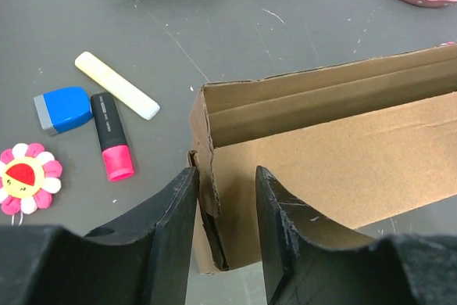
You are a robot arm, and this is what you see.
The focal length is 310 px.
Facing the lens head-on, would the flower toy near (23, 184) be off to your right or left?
Right.

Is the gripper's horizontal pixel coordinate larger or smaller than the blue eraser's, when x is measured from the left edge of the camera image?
Larger.

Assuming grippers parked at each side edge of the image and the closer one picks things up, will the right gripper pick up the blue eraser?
No.

